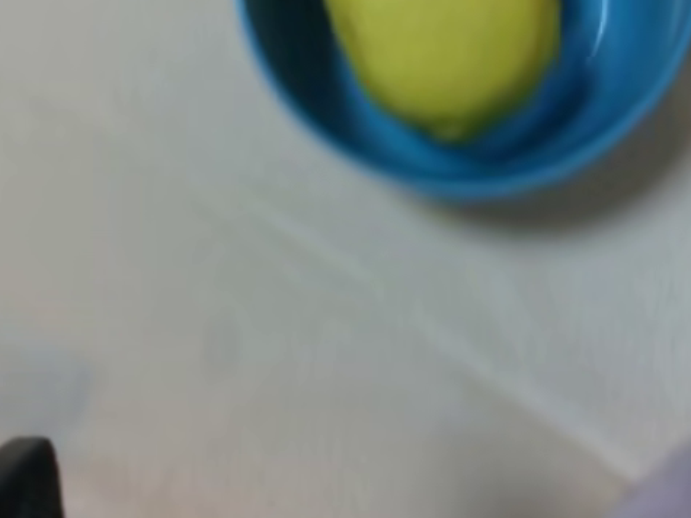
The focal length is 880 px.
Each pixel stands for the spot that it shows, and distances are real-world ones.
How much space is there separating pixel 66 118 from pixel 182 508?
0.428ft

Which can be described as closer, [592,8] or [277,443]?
[592,8]

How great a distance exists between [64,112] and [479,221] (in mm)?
134

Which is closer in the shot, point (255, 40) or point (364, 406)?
point (255, 40)

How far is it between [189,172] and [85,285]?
5.0cm

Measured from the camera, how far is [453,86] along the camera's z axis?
21.6 centimetres

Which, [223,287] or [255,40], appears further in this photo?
[223,287]

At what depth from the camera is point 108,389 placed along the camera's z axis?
0.953 ft

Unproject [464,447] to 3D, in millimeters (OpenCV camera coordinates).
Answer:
(38, 60, 281)

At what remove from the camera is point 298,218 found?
0.912ft

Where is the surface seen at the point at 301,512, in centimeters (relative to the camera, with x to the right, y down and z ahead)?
(-1.4, 8.3, 28.9)

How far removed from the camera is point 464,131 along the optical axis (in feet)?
0.74

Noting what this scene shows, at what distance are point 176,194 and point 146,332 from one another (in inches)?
1.80

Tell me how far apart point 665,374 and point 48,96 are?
210mm

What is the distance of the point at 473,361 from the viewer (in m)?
0.28

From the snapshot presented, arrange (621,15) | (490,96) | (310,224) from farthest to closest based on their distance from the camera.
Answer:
(310,224) > (621,15) > (490,96)

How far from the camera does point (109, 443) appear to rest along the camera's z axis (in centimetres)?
29.3

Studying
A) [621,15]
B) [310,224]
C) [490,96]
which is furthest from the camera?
[310,224]

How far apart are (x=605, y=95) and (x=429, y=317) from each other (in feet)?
0.28

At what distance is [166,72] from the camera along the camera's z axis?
0.910 feet

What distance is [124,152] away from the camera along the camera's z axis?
28.1cm

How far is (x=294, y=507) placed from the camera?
28.9 cm

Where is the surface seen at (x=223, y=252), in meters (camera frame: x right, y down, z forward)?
(-0.039, -0.002, 0.282)
